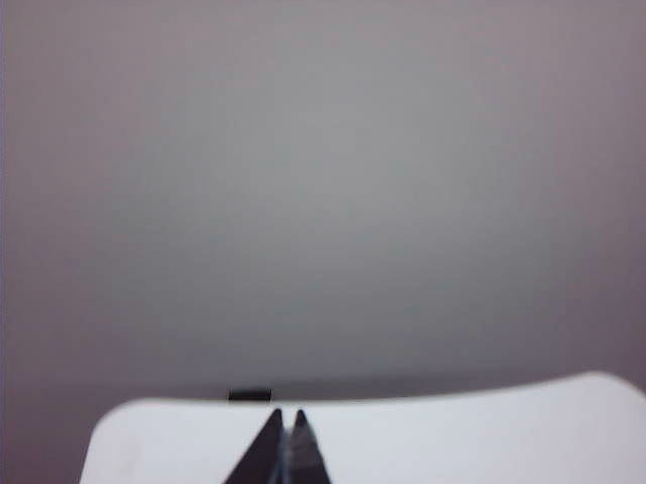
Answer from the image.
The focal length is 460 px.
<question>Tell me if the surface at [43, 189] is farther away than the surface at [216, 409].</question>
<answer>yes</answer>
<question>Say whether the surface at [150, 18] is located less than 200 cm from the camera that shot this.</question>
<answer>yes</answer>
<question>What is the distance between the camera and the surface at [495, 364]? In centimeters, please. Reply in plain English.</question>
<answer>It's 102 cm away.</answer>
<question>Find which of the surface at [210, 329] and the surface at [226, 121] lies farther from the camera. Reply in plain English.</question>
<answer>The surface at [210, 329] is further.</answer>
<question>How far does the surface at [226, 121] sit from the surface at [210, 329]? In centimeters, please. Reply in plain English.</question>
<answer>~38 cm</answer>
